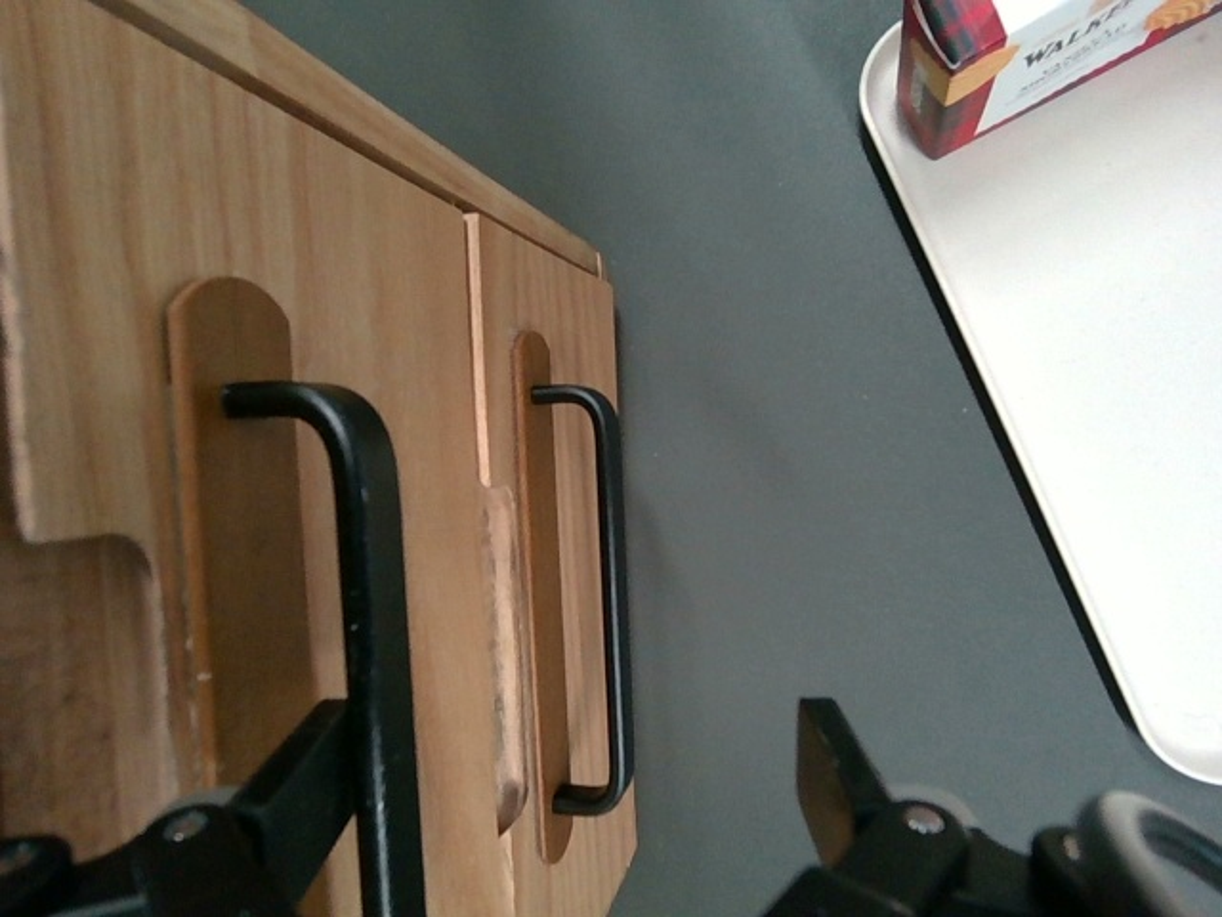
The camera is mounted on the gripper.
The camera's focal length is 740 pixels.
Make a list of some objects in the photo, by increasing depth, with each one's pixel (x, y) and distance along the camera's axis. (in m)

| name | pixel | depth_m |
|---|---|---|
| wooden cabinet | [168, 602] | 0.137 |
| red shortbread box | [969, 67] | 0.261 |
| white tray | [1074, 249] | 0.336 |

